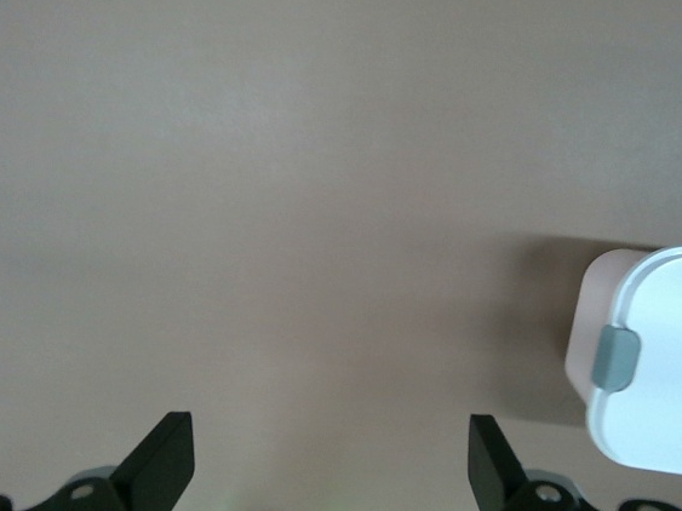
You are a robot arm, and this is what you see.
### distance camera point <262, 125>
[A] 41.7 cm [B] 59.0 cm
[B]

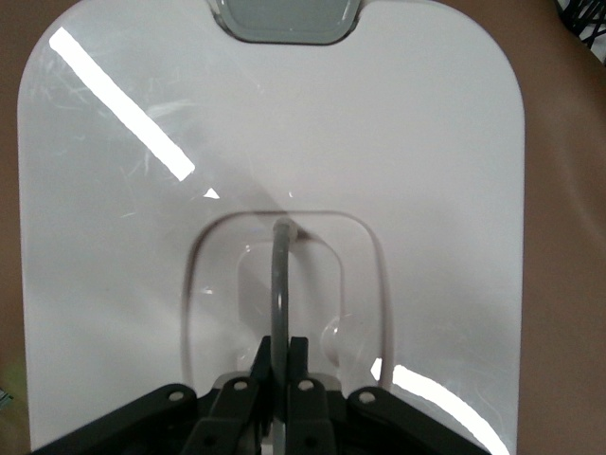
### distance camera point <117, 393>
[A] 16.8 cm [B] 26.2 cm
[A]

